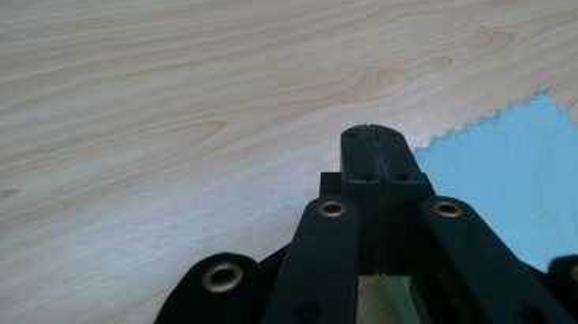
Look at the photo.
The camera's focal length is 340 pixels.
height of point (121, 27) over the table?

0.0 cm.

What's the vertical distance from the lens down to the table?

17.0 cm.

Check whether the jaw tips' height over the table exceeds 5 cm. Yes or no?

Yes.

